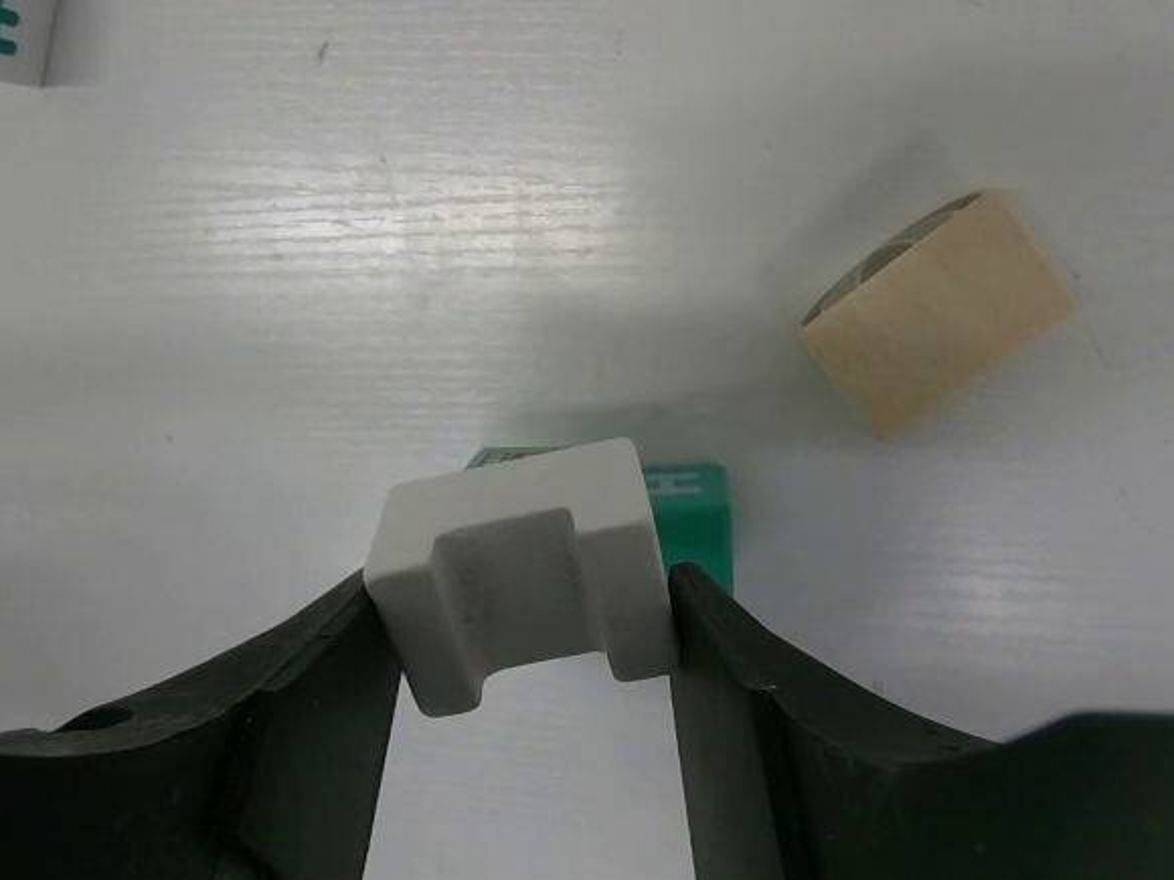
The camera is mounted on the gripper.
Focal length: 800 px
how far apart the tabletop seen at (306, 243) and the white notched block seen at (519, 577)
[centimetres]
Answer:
10.7 centimetres
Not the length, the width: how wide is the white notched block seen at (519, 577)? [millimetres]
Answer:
45 millimetres
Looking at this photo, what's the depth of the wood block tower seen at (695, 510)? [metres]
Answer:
0.166 metres
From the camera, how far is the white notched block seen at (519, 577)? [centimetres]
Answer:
12.9 centimetres
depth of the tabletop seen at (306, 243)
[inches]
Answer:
7.4 inches
